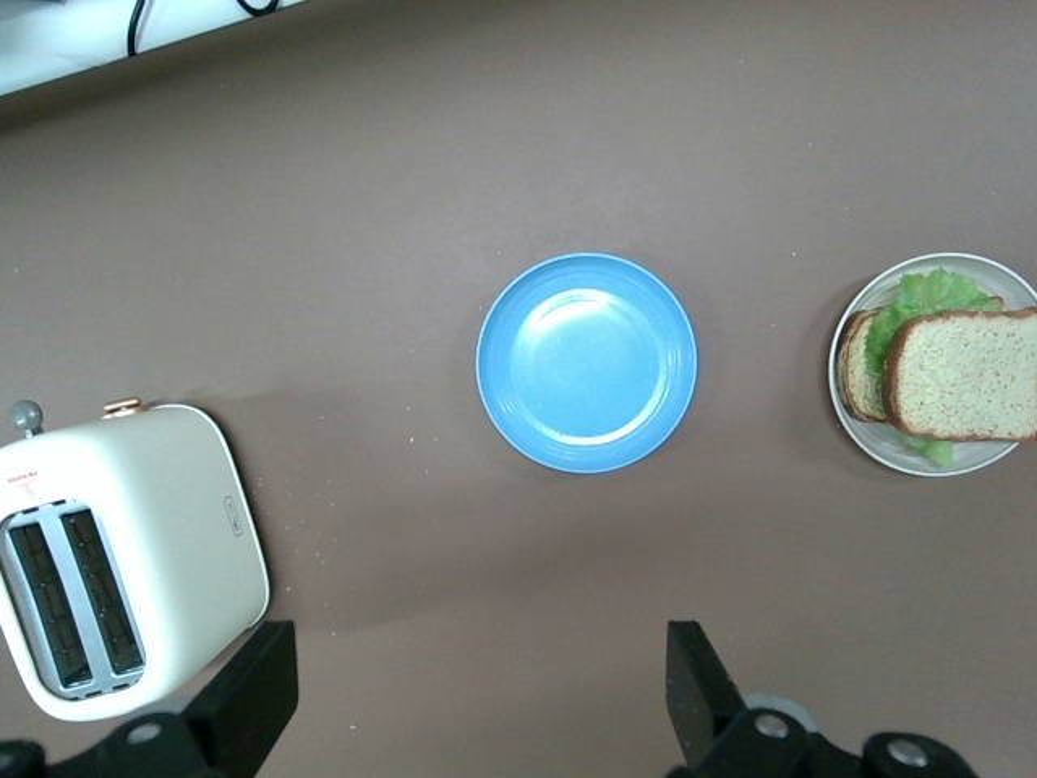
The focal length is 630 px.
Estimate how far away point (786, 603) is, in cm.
60.5
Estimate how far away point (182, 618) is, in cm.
48.0
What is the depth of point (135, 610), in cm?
46.1
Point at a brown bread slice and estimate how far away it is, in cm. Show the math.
Location: (960, 376)
Edges: (959, 312), (959, 440)
Apparent span = 440 - 312 = 128 px
True span: about 10.7 cm
Depth = focal length * true span / apparent span = 630 * 10.7 / 128 = 52.7 cm
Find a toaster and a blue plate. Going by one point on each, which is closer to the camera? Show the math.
Toaster: pixel (135, 576), depth: about 46.0 cm
Blue plate: pixel (585, 355), depth: about 58.5 cm
Compare the depths: 46.0 < 58.5
Answer: toaster
